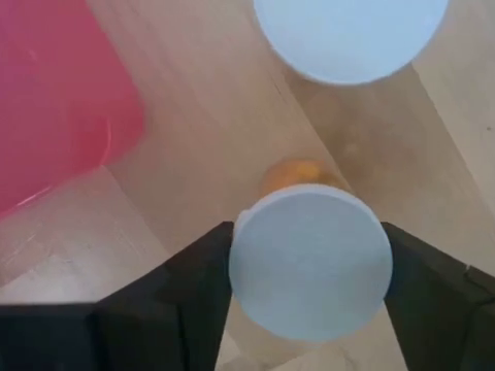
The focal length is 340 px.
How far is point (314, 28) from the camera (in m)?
0.077
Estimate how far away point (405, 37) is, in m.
0.076
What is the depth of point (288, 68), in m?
0.143
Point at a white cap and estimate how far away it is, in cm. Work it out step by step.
Location: (309, 261)
Endpoints: (310, 184), (310, 340)
Size in the image = 340 - 184 = 156 px
Real size ~ 4.3 cm
Distance from the camera = focal length * real size / size in the image = 340 * 4.3 / 156 = 9.4 cm
